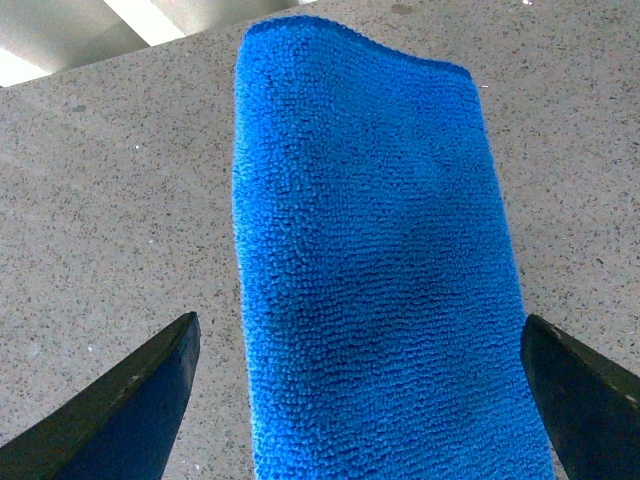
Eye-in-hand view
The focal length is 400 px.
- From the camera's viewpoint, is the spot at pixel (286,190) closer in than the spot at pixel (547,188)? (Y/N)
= Y.
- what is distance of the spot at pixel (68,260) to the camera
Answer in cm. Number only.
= 31.9
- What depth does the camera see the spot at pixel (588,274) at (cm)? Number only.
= 23.9
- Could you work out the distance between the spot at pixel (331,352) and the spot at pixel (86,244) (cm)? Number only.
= 28.0
